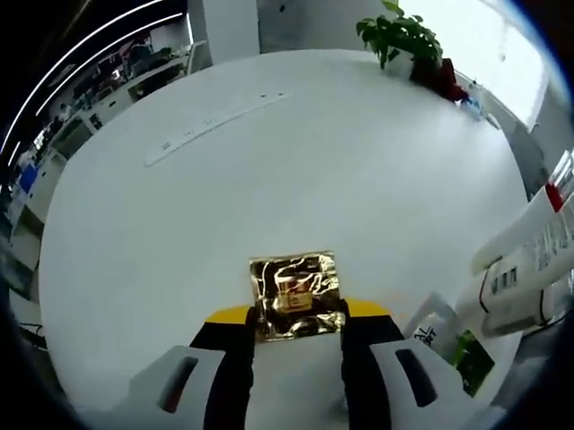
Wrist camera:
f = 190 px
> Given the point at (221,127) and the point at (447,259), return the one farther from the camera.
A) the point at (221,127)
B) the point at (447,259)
A
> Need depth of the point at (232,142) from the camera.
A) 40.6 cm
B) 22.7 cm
B
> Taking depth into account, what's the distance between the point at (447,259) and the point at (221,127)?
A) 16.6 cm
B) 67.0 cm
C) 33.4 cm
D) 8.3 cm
C
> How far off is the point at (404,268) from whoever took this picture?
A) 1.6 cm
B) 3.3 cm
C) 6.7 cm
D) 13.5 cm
D
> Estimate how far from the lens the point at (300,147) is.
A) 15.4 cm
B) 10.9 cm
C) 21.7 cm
C
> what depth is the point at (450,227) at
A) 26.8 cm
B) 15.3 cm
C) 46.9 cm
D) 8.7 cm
B
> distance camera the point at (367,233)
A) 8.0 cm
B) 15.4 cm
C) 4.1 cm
B
